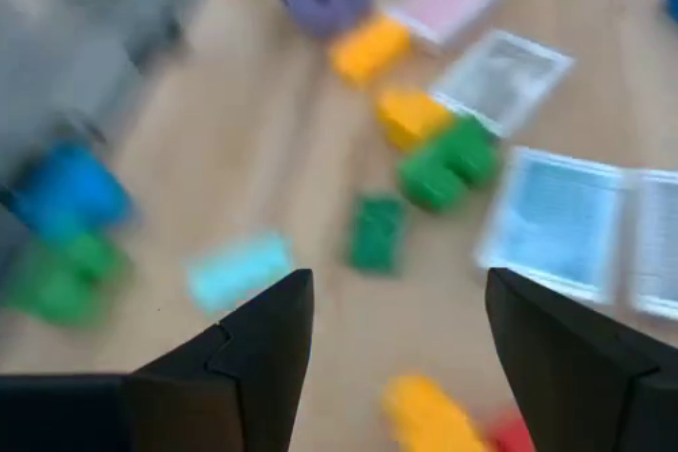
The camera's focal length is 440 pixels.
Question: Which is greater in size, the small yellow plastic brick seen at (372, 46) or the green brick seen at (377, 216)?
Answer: the small yellow plastic brick

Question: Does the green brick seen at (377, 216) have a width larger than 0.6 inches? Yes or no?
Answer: yes

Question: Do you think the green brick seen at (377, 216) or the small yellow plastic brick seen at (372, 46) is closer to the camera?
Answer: the green brick

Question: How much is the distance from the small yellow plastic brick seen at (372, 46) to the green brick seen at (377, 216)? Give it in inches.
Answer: 6.4 inches

